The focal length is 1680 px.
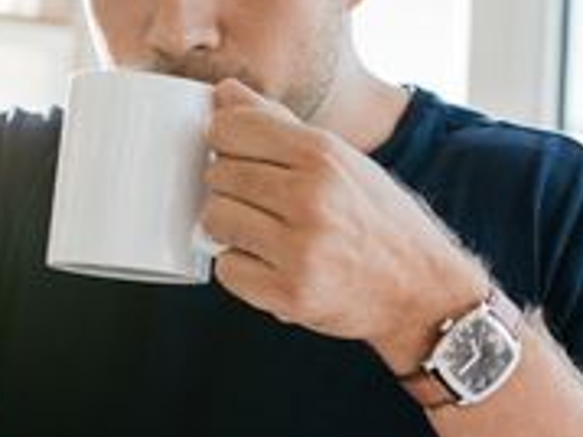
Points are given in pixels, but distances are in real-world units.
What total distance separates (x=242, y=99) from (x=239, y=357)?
326 mm

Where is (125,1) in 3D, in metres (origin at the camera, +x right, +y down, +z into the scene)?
(-0.10, -0.14, 1.10)

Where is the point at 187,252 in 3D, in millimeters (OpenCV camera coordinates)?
(-48, 16, 806)

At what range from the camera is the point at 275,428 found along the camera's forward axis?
1.09m

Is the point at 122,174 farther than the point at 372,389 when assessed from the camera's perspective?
No

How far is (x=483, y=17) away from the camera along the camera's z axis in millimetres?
2578

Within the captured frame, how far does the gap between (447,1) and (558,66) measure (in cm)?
30

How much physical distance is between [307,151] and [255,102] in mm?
35

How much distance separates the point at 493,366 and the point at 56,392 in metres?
0.39

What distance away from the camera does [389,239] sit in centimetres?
84

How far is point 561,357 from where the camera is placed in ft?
2.99

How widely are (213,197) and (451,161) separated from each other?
37 cm

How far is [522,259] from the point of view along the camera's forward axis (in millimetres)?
1115

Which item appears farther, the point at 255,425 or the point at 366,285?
the point at 255,425

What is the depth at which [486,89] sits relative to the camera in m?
2.57

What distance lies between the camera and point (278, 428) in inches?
42.8

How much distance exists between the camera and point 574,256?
3.63 ft

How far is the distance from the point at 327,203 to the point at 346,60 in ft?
1.31

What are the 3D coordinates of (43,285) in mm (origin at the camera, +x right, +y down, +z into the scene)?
(-165, 45, 1173)

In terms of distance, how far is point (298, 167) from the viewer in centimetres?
80
